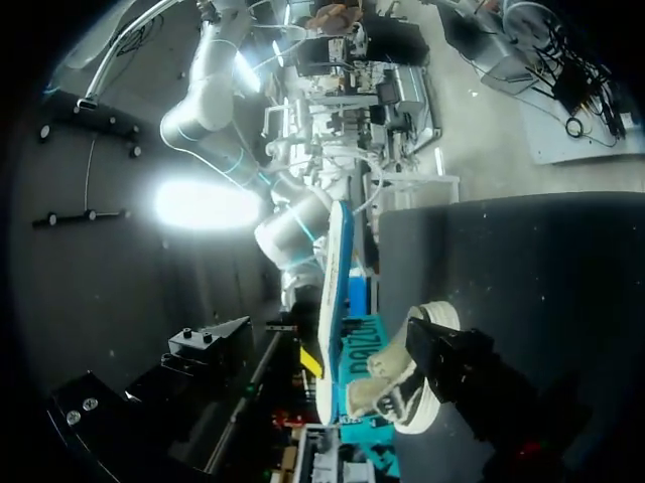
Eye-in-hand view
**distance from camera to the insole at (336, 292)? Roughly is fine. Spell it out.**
fifteen centimetres

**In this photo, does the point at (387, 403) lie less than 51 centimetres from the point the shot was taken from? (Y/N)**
Y

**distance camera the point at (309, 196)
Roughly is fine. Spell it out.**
forty-one centimetres

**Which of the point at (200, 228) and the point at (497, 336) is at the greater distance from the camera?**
the point at (200, 228)

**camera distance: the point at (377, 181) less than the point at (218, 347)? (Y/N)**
N

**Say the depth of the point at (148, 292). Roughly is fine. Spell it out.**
one hundred ninety-one centimetres

